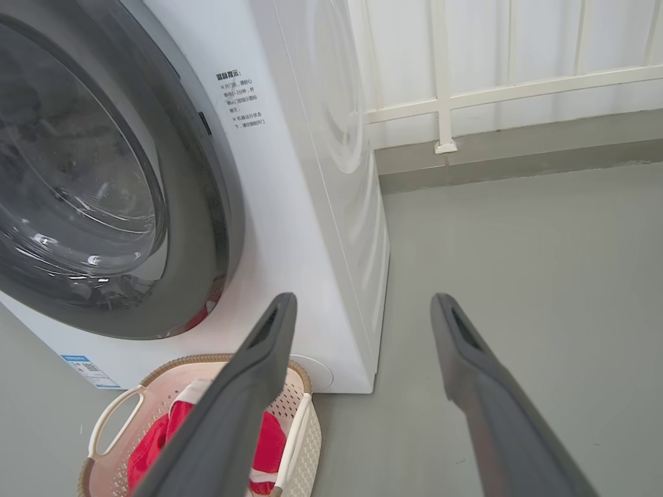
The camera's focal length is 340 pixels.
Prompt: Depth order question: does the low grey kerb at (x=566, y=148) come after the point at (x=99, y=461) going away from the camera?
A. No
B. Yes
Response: B.

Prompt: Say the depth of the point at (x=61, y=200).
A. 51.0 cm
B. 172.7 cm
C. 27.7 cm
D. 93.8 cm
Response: A.

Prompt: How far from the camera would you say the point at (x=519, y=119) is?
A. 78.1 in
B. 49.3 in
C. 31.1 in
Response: B.

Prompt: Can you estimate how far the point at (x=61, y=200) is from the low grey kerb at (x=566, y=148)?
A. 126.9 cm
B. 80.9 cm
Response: A.

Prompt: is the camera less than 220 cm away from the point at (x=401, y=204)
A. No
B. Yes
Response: B.

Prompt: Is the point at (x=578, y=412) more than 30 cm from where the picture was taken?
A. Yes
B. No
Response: A.

